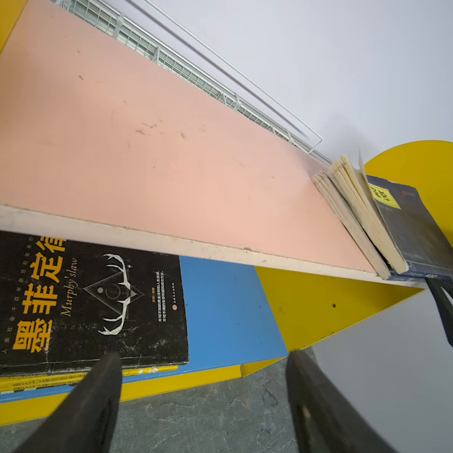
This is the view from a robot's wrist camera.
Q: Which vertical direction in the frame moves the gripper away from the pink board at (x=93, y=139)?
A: down
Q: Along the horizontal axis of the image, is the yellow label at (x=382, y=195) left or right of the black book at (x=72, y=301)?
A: right
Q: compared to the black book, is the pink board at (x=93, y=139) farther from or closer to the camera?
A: closer
